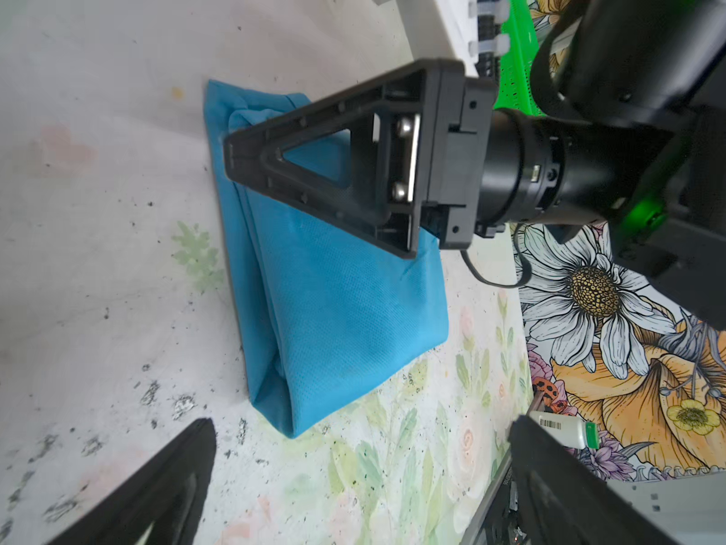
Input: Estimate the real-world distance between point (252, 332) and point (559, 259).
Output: 0.713 m
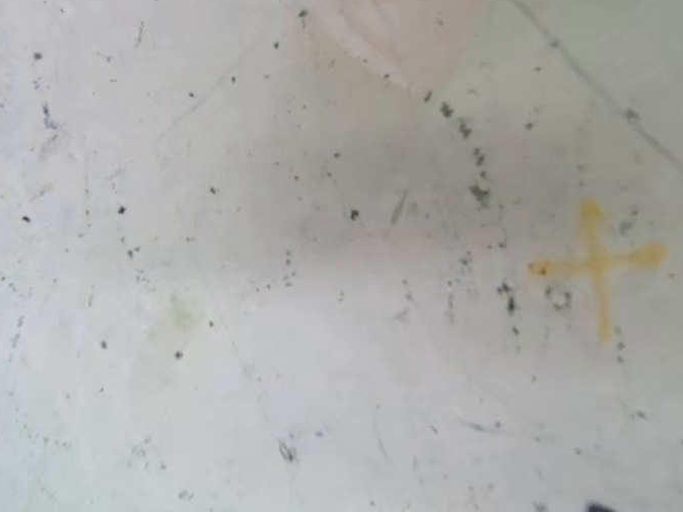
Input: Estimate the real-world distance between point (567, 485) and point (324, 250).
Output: 0.069 m
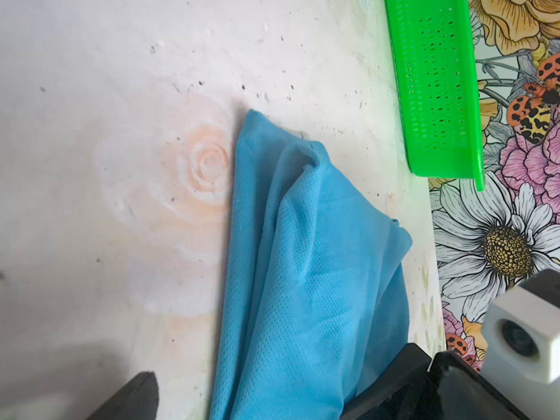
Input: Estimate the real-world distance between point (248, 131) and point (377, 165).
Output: 0.216 m
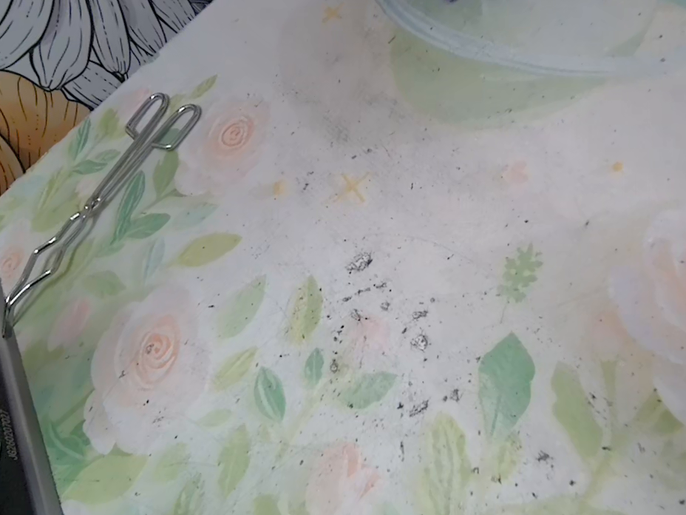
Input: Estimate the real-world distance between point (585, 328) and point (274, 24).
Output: 0.392 m
